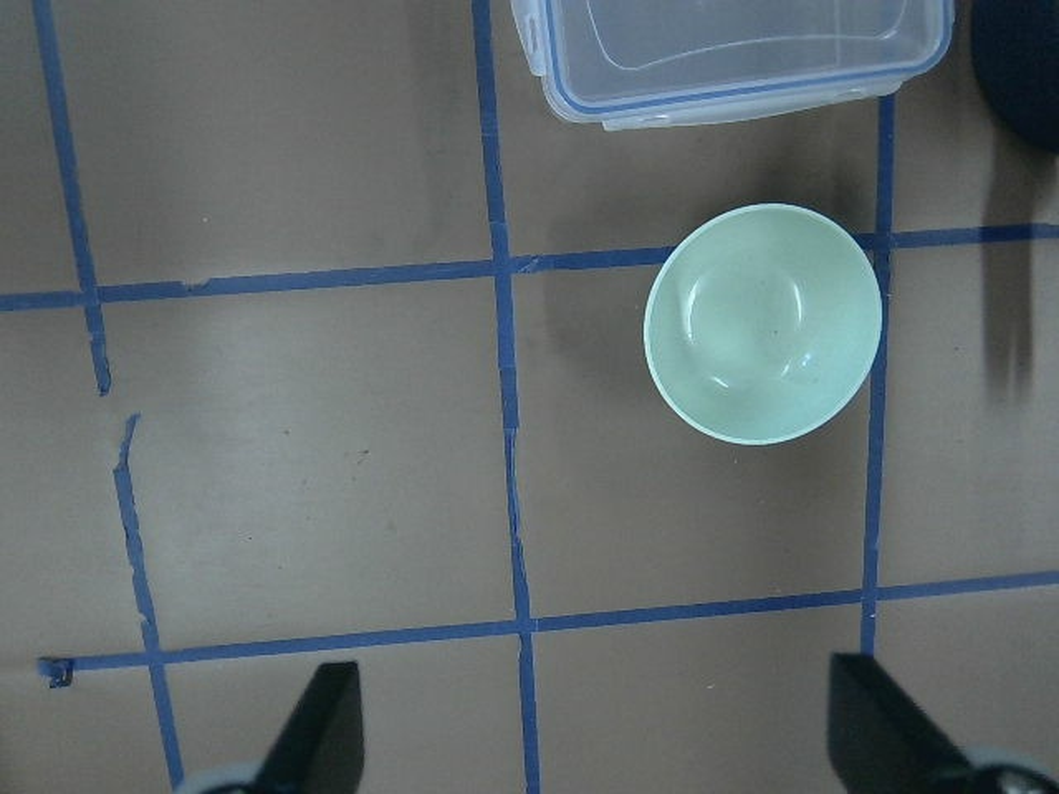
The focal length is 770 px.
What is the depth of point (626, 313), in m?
0.48
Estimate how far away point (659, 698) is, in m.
0.54
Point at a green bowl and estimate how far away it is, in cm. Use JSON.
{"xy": [763, 321], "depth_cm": 48.3}
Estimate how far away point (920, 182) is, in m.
0.47
